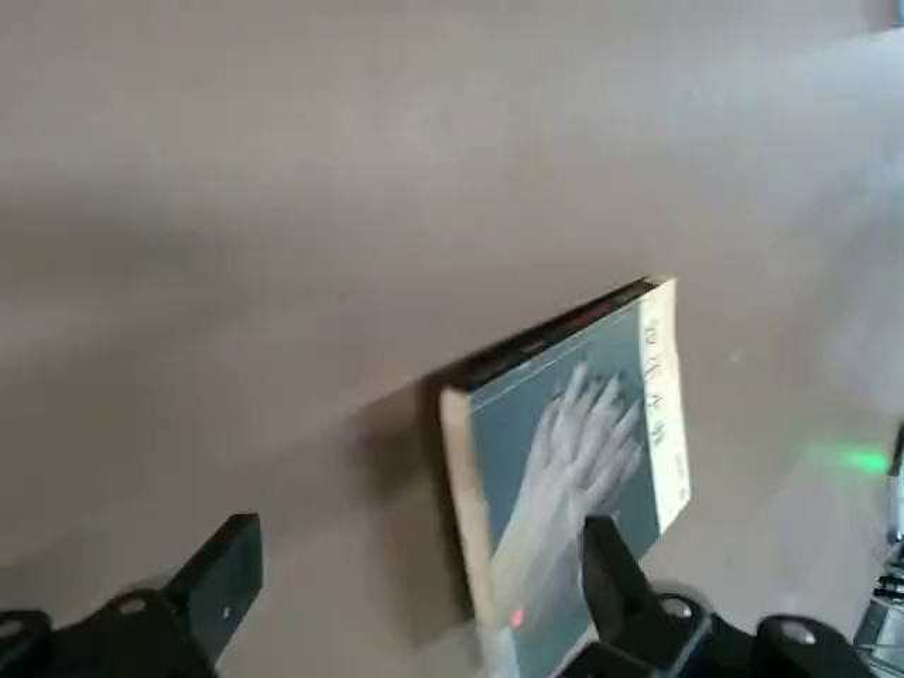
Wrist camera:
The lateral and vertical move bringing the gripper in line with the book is 5.9 centimeters to the right and 0.0 centimeters up.
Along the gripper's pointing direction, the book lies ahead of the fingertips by 11.5 centimeters.
